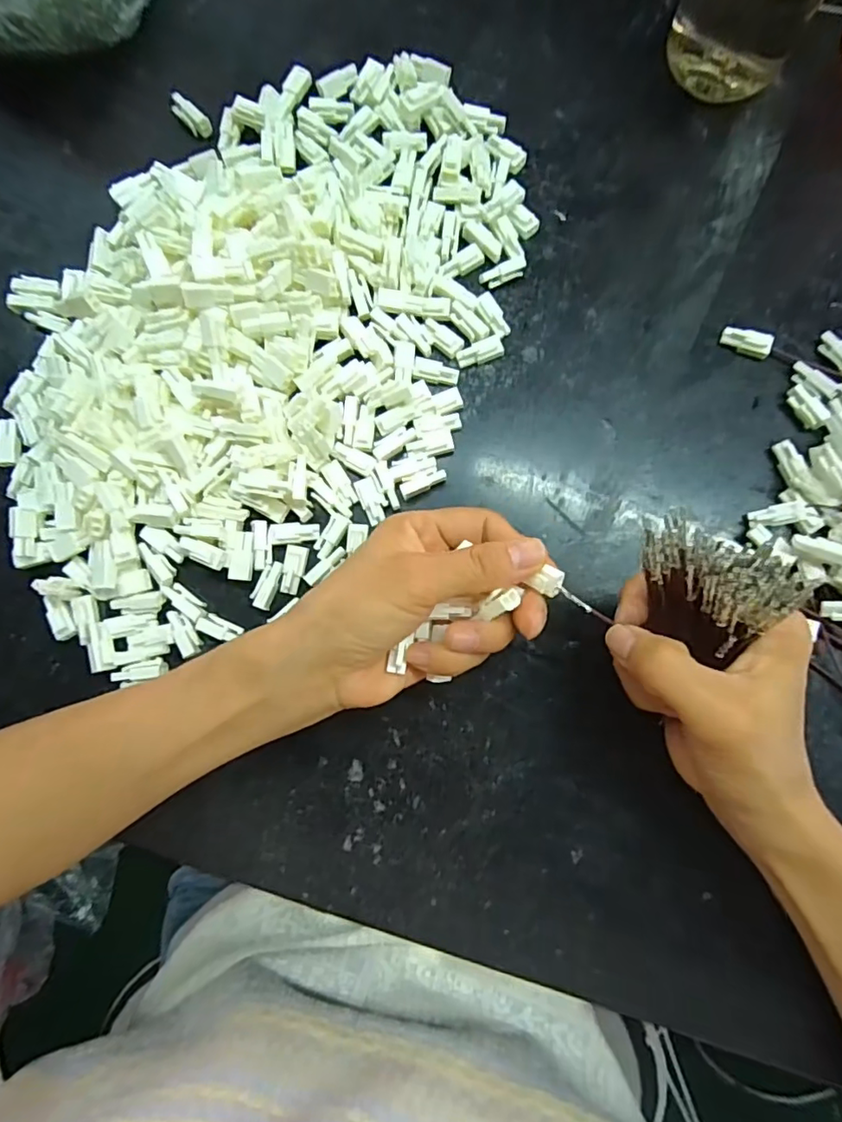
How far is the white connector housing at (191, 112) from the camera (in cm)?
31.8
